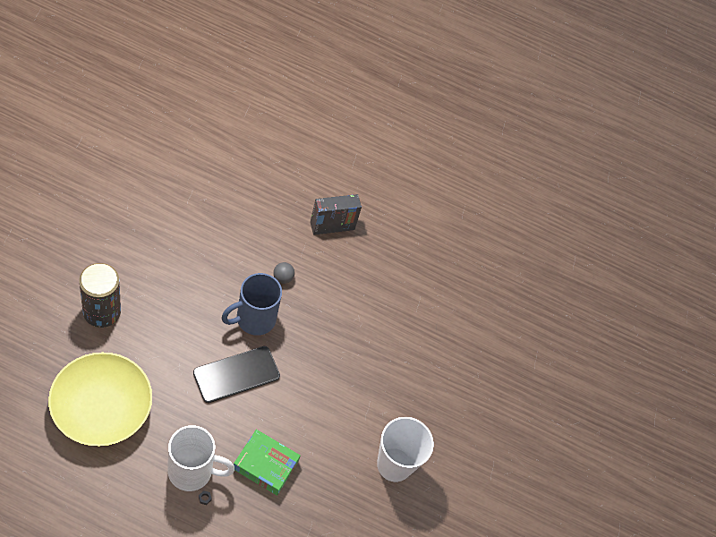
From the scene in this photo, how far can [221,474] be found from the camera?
177.5cm

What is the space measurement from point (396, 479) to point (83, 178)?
2.693 feet

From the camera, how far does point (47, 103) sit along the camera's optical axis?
2124mm

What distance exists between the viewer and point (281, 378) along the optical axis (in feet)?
6.28

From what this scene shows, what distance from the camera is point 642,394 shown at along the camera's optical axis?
2.02 m

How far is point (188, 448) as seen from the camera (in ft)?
5.94

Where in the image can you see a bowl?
(100, 398)

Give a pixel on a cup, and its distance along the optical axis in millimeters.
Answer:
(404, 448), 1870 millimeters

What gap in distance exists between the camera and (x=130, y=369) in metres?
1.84

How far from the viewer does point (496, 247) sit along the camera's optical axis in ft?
6.98

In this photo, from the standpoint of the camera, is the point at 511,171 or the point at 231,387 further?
the point at 511,171

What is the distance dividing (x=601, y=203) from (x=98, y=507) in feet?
3.81

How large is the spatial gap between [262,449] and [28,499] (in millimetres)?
384

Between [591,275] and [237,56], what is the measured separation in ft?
2.81

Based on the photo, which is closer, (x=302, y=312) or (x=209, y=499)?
(x=209, y=499)

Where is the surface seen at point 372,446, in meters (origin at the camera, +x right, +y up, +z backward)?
(0.026, -0.309, -1.877)

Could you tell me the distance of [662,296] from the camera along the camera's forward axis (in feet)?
7.00

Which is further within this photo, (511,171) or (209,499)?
(511,171)

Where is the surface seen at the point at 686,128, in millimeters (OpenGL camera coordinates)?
(722, 308, -2368)
